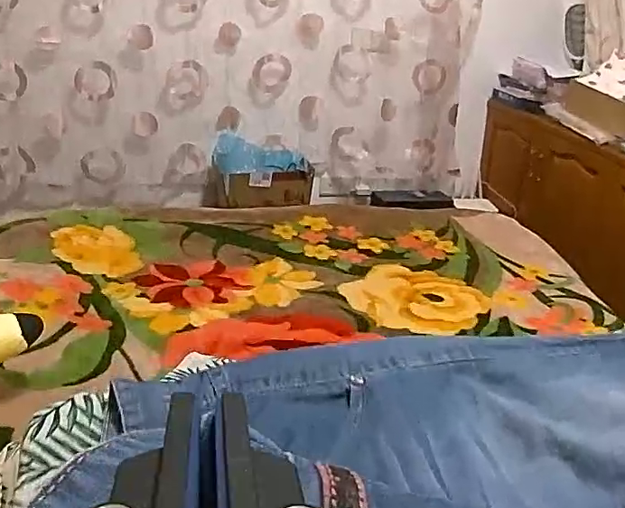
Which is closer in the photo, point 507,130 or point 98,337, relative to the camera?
point 98,337

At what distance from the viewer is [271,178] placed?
1.774 metres

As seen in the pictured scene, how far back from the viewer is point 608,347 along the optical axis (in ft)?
1.458

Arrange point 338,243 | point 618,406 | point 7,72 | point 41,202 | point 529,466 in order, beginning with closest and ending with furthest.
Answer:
point 529,466
point 618,406
point 338,243
point 7,72
point 41,202

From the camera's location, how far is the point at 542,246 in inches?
54.53

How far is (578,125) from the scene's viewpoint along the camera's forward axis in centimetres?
169.8

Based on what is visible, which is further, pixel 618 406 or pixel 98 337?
pixel 98 337

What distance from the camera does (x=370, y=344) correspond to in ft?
1.342

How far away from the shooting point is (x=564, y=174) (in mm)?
1767

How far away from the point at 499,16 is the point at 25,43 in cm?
172.6

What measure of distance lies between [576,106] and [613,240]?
481 millimetres

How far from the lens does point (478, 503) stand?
29.0cm

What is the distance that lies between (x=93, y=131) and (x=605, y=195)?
5.516 ft

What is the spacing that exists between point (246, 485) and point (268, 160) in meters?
1.813

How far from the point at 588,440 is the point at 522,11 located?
2.075 metres

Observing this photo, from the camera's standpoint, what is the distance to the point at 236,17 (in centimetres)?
173.3

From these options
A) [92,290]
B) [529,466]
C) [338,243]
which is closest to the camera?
[529,466]

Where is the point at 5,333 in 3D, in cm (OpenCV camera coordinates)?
(-34.7, 9.0, 56.2)

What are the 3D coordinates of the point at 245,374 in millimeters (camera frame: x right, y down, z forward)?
(-44, 80, 364)

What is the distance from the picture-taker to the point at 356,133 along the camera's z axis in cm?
199.6

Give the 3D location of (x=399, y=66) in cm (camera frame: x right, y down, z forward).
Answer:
(33.3, -67.5, 193.5)

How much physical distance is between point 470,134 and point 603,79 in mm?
617

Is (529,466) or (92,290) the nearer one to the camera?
(529,466)
